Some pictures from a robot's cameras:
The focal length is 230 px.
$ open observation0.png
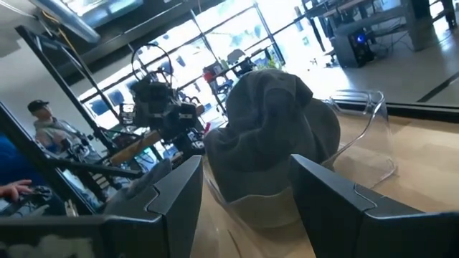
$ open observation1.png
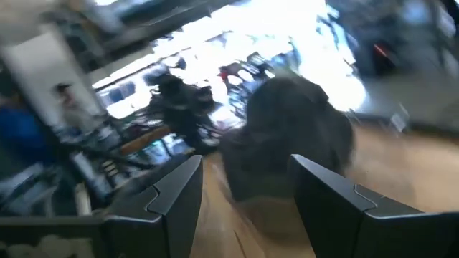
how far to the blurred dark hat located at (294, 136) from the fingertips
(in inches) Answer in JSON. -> {"answer_in": 7.7}
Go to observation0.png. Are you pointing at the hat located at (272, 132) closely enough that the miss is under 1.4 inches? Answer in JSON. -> {"answer": false}
